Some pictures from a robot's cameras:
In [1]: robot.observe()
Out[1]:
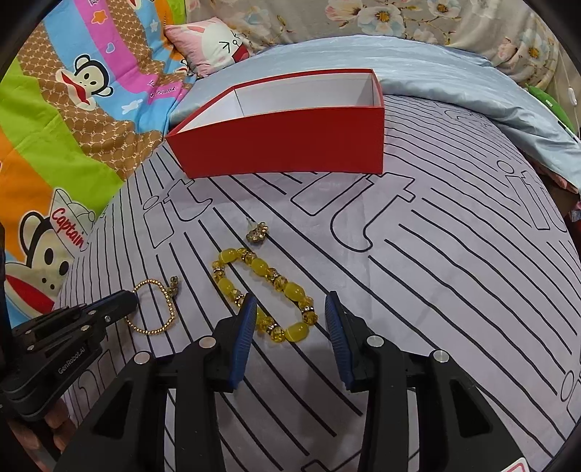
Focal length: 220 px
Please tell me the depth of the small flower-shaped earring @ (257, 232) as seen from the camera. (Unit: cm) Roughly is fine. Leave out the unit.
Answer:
17
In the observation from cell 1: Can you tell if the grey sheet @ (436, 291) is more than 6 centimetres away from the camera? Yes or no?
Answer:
yes
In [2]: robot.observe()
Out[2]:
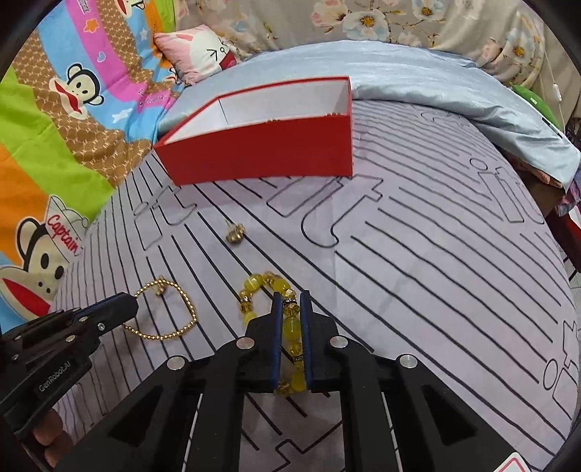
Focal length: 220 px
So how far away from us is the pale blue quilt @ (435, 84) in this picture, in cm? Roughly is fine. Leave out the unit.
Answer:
32
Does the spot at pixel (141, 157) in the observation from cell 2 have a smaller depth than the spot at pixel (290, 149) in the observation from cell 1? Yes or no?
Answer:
no
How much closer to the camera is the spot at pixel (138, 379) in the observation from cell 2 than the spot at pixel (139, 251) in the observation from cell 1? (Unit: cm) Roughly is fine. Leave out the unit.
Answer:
8
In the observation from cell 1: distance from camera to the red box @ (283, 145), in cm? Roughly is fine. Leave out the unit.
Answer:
19
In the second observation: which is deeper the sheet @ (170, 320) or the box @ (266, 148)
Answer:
box
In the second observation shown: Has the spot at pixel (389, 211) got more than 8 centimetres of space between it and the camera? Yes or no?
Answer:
yes
